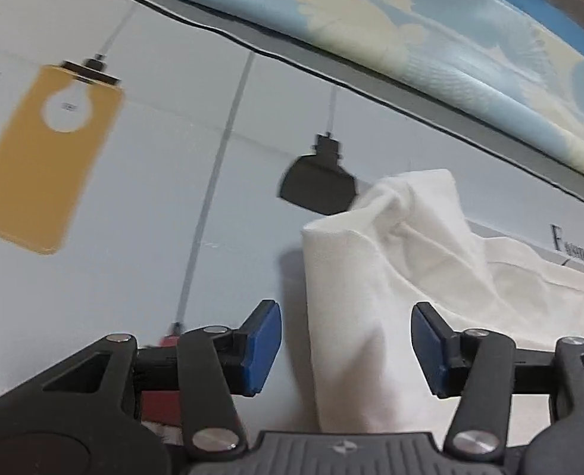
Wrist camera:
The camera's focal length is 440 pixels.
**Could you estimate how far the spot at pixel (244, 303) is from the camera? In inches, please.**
9.0

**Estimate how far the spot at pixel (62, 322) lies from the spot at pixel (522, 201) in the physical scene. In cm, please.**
37.2

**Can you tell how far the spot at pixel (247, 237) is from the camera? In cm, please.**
24.6

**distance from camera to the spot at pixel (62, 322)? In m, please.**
0.187

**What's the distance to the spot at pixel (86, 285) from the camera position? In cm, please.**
19.9

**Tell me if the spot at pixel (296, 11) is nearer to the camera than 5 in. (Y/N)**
N

